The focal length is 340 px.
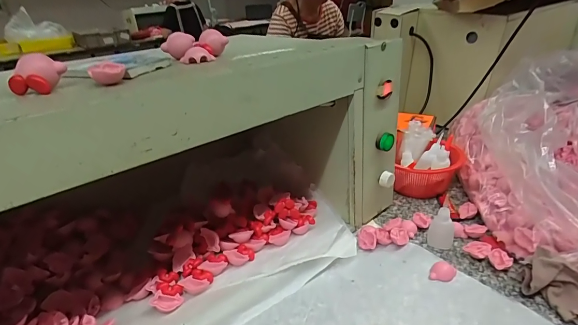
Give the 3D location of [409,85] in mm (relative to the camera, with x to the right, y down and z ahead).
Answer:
(359, -229, 1019)

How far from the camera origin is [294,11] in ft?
4.520

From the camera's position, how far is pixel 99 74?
28.6cm

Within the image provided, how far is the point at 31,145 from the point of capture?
0.241 meters

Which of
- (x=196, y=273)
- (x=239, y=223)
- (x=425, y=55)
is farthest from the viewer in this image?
(x=425, y=55)

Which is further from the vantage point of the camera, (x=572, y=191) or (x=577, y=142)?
(x=577, y=142)

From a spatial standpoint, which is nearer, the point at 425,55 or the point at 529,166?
the point at 529,166

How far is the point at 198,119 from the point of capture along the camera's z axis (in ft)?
1.035

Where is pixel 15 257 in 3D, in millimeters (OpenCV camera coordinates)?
(-353, 123, 447)

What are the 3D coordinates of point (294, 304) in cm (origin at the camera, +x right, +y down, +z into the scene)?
(0.7, 18.3, 44.3)

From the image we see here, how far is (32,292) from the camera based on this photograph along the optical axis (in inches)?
16.18

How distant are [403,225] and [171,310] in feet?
1.188

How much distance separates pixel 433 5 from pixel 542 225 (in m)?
0.581

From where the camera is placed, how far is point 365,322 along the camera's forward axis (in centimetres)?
41.2

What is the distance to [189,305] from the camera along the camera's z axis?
0.423 m

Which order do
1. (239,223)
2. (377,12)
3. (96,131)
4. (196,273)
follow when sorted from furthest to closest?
(377,12), (239,223), (196,273), (96,131)

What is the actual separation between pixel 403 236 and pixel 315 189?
16.0 cm

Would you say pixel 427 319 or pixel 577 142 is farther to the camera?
pixel 577 142

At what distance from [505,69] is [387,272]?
964 mm

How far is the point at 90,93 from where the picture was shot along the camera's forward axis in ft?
0.905

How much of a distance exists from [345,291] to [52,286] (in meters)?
0.368

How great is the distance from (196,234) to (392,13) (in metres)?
0.701

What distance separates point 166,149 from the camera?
0.996 ft
